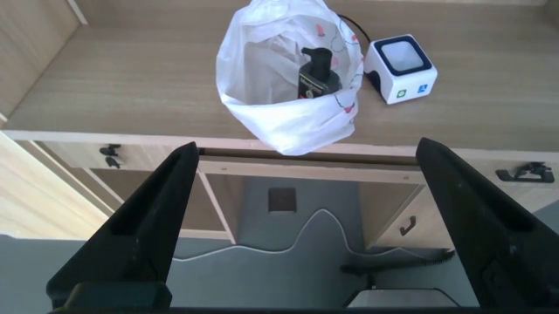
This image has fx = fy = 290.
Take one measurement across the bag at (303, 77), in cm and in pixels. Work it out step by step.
True size ≈ 23.9 cm
Opposite edges: (217, 77), (362, 77)
Size in the image = 362 − 217 = 145 px
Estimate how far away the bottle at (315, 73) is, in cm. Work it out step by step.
True size ≈ 5.6 cm
Opposite edges: (299, 73), (335, 73)
Size in the image = 335 − 299 = 36 px
Depth = focal length × true size / size in the image = 290 × 5.6 / 36 = 45.1 cm
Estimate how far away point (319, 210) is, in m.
1.195
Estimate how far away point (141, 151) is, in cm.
56.5
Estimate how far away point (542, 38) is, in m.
0.672
